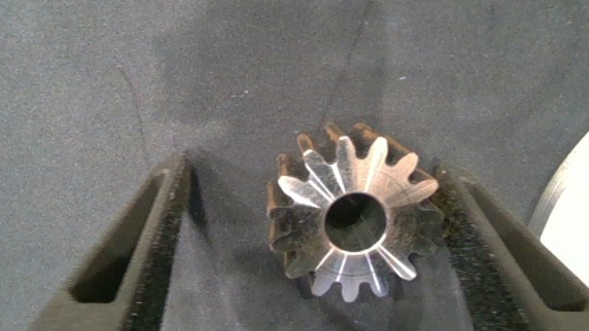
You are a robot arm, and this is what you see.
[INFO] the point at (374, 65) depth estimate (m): 0.124
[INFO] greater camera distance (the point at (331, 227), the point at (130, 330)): point at (331, 227)
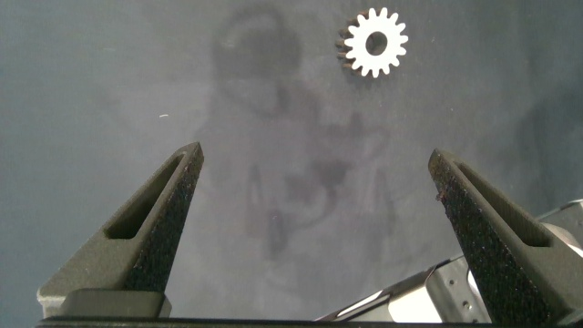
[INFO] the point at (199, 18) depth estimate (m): 0.194
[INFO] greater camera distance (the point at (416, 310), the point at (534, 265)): point at (416, 310)
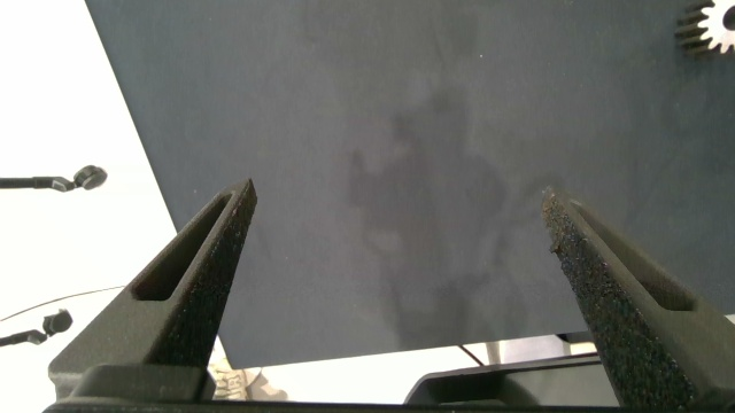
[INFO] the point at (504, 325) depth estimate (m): 0.352
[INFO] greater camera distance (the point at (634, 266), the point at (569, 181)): point at (569, 181)
